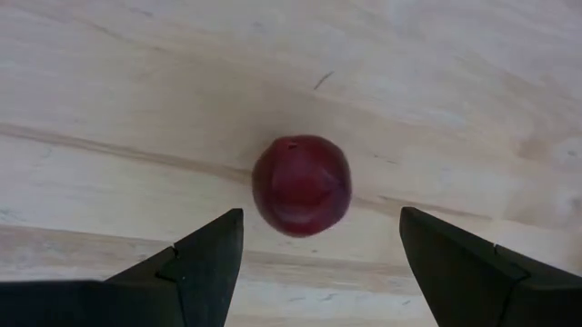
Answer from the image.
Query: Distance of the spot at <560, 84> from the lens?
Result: The depth is 20 centimetres.
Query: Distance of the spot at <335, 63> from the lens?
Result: The depth is 15 centimetres.
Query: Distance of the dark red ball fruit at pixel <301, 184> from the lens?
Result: The depth is 12 centimetres.
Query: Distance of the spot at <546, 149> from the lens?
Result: The depth is 21 centimetres.
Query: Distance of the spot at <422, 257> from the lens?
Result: The depth is 9 centimetres.
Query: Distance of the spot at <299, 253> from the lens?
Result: The depth is 19 centimetres.
